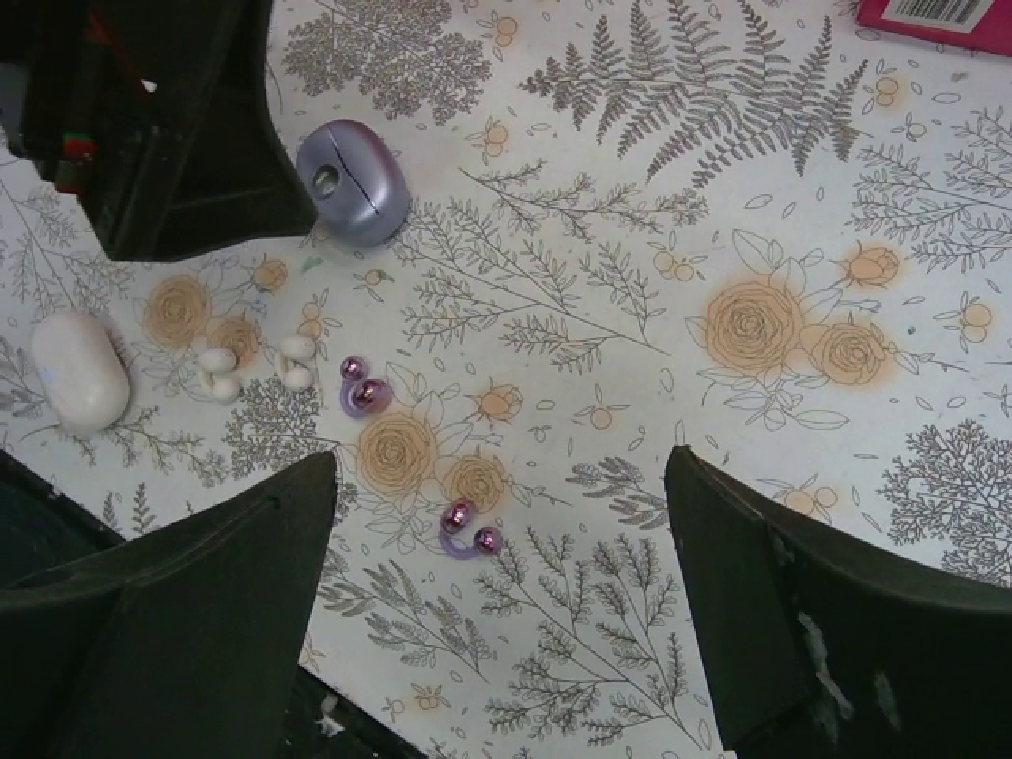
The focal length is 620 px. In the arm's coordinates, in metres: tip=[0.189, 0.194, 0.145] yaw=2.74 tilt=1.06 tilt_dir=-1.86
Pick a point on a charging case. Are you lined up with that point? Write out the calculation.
Charging case: pixel (86, 386)
Going straight down, the gripper lands at: (565, 479)
Gap right in the picture ≈ -0.237 m
Gap up in the picture ≈ 0.046 m
Picture right, in the arm's axes = (cos(yaw), sin(yaw)) = (cos(2.74), sin(2.74)) = (-0.920, 0.391)
Picture up, in the arm's axes = (-sin(yaw), cos(yaw)) = (-0.391, -0.920)
Move = gap right * picture right + gap up * picture up = -0.237 * (-0.920, 0.391) + 0.046 * (-0.391, -0.920) = (0.200, -0.135) m
Goal = tip + move = (0.189, 0.194) + (0.200, -0.135) = (0.389, 0.059) m
Distance to move = sqrt(0.200^2 + (-0.135)^2) = 0.241 m
Lined up (within 0.02 m)? 0.241 >= 0.02, so no
